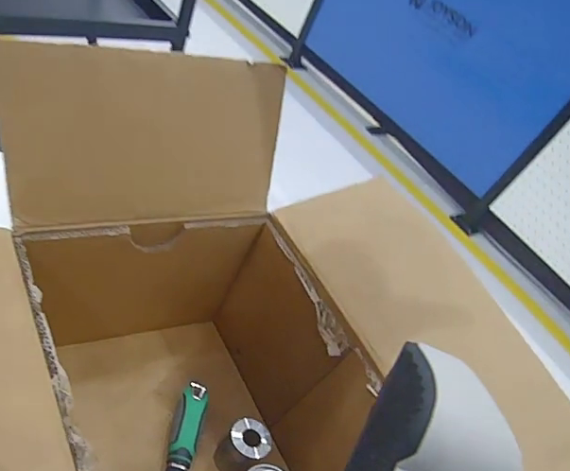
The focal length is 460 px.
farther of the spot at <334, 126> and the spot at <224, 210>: The spot at <334, 126>.
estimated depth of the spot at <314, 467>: 0.39 m.
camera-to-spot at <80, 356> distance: 0.41 m.
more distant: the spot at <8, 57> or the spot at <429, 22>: The spot at <429, 22>.
